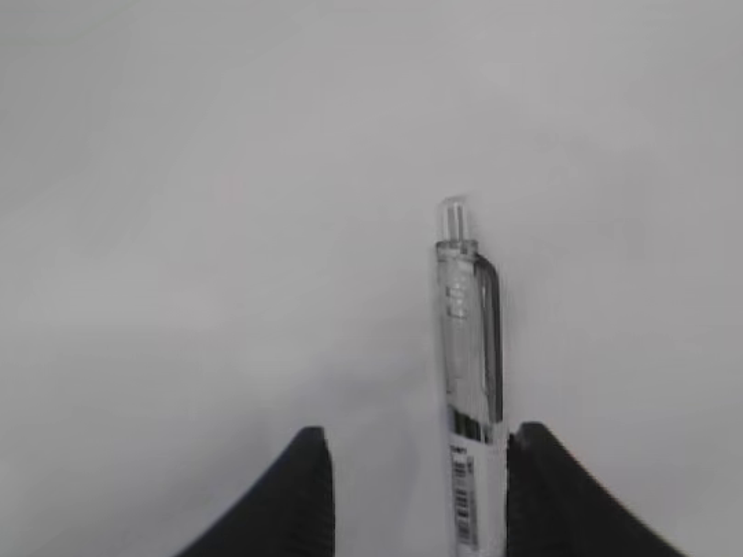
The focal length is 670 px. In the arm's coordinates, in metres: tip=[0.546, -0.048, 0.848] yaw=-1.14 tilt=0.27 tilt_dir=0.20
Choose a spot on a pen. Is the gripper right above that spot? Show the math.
Pen: at (469, 301)
Spot straight below the gripper: (398, 357)
Gap right in the image ≈ 0.019 m
Gap up in the image ≈ 0.015 m
Image right, in the arm's axes = (cos(yaw), sin(yaw)) = (cos(-1.14), sin(-1.14)) = (0.418, -0.909)
Image up, in the arm's axes = (-sin(yaw), cos(yaw)) = (0.909, 0.418)
Move = gap right × image right + gap up × image up = 0.019 × (0.418, -0.909) + 0.015 × (0.909, 0.418) = (0.022, -0.011) m
Goal = tip + move = (0.546, -0.048) + (0.022, -0.011) = (0.568, -0.059) m
Distance to move = √(0.022² + (-0.011)²) = 0.025 m
Lined up (within 0.02 m)? 0.025 ≥ 0.02, so no
